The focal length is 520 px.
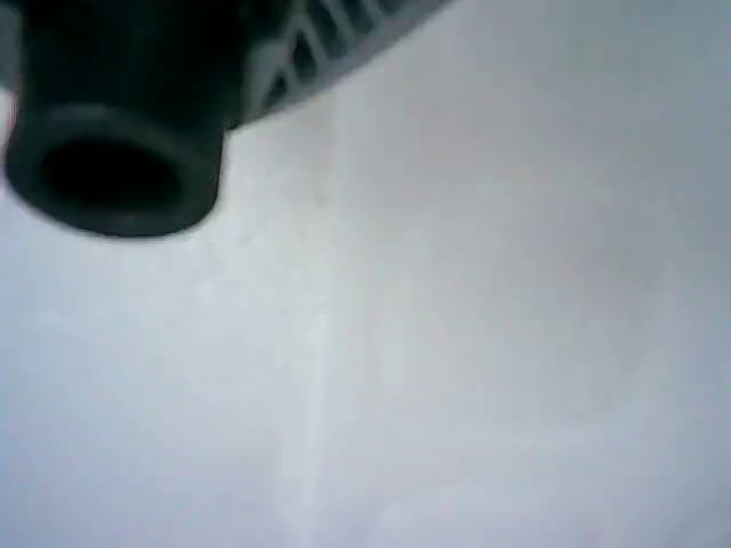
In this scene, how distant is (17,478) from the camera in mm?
180

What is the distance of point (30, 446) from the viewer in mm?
186

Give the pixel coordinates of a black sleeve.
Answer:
(114,170)
